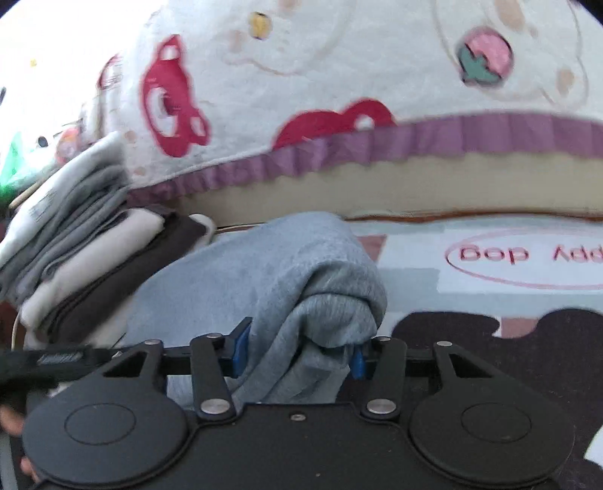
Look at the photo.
Input: Give the depth of the point at <319, 292> relative to the camera. Answer in a sentence.
Output: The depth of the point at <319, 292> is 12.0 cm.
Input: For my depth test, please say which of the point at <187, 34> and the point at <503, 295> is the farther object. Answer in a sentence.
Output: Of the two, the point at <187, 34> and the point at <503, 295>, the farther is the point at <187, 34>.
Input: How far does the point at <138, 232> lie from the point of view of this shot? Answer in a sentence.
Output: The point at <138, 232> has a depth from the camera of 39.2 cm.
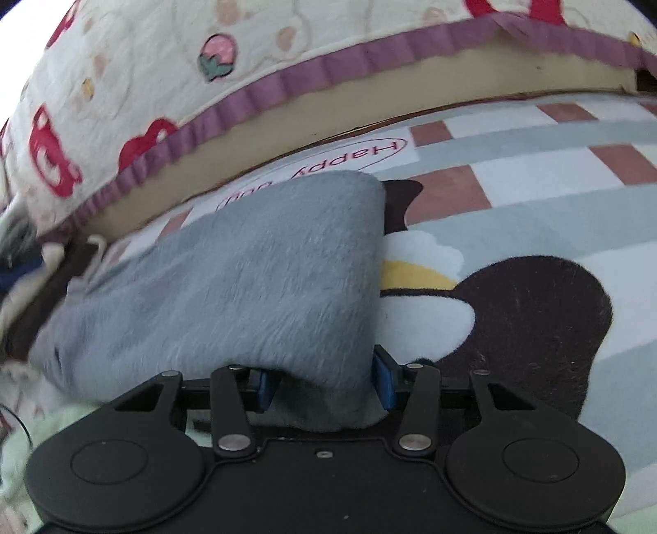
Input: Give the depth of the point at <67, 197> relative to the camera. Answer in a sentence.
Output: The depth of the point at <67, 197> is 56.4 cm.
Input: For my depth test, please say which of the point at <168, 184> and the point at <319, 484> is the farther object. Answer in a sentence.
Output: Of the two, the point at <168, 184> and the point at <319, 484>, the farther is the point at <168, 184>.
Input: How far does the point at <255, 90> lie from the point of view of this shot? Answer in a sentence.
Output: The point at <255, 90> has a depth from the camera of 38.0 cm.
